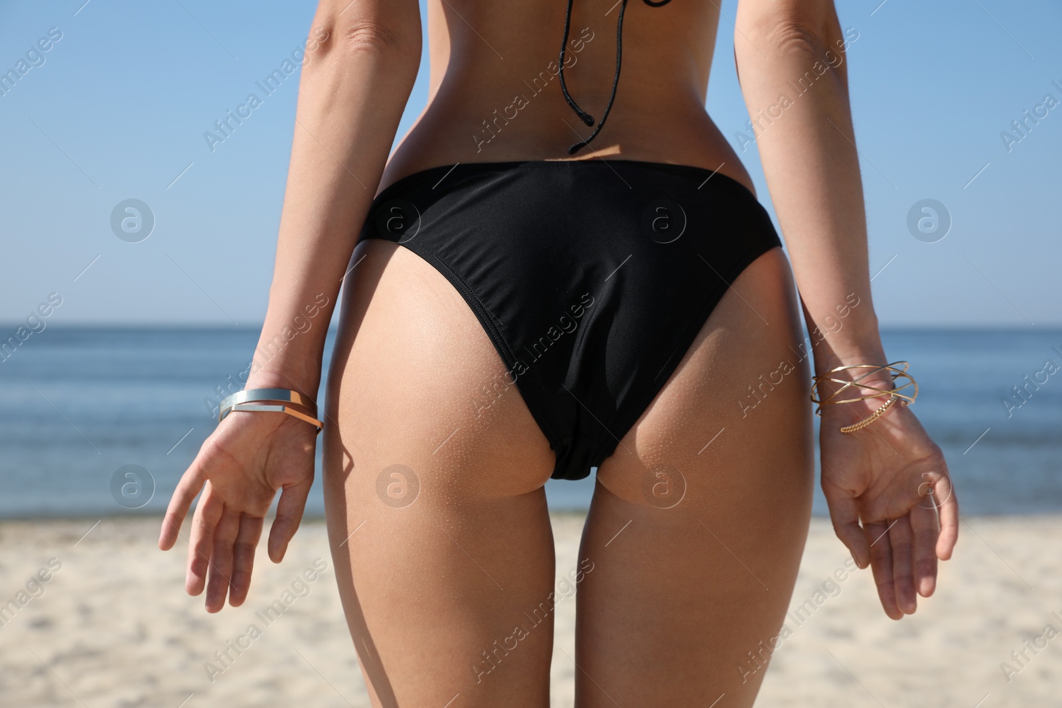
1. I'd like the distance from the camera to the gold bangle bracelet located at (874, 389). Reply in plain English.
Seen from the camera, the gold bangle bracelet located at (874, 389) lies at a depth of 27.2 inches.
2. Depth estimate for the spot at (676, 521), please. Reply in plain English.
The spot at (676, 521) is at a depth of 26.1 inches.
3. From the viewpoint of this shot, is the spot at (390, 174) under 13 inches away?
No.
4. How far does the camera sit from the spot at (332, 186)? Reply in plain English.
In camera coordinates, the spot at (332, 186) has a depth of 27.8 inches.
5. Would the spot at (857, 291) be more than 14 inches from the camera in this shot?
Yes.
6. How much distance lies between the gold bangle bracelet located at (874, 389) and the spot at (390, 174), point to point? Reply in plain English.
The distance separating the gold bangle bracelet located at (874, 389) and the spot at (390, 174) is roughly 14.2 inches.
